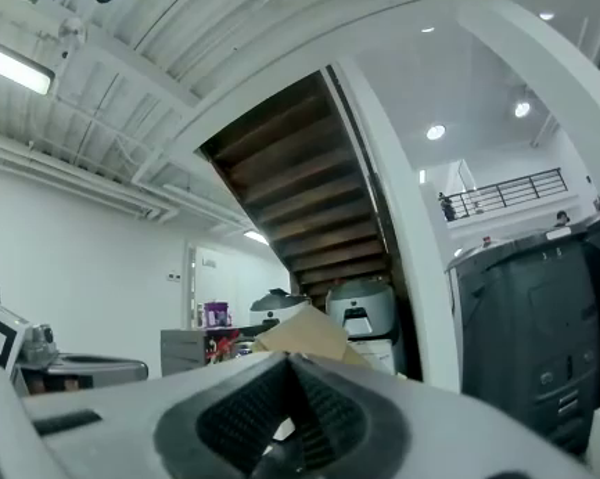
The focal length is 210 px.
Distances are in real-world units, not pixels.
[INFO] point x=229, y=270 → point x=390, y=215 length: 8.5 ft
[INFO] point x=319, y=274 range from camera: 8.8 ft
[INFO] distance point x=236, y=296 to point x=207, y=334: 8.1 ft
